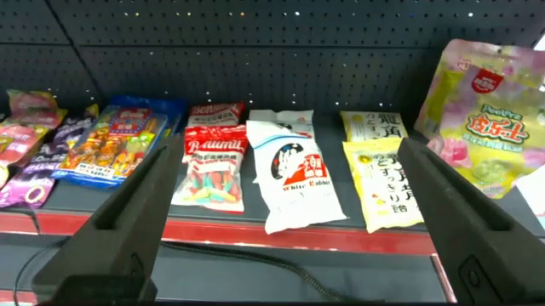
Roughly where is the red shelf lip relative to the camera, in centimetres? Use x right, y down, z forward for the axes and give x, y, z. (9.5, 11.2, 38.3)
